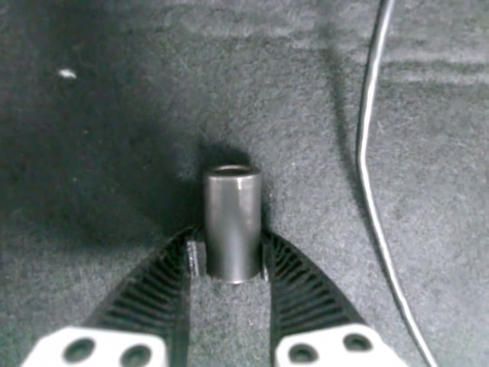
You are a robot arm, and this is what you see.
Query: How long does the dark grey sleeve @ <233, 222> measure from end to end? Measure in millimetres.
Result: About 38 mm
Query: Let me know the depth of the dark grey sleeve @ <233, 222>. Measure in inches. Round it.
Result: About 4 in
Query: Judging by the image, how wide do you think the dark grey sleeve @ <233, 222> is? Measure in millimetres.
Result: About 18 mm
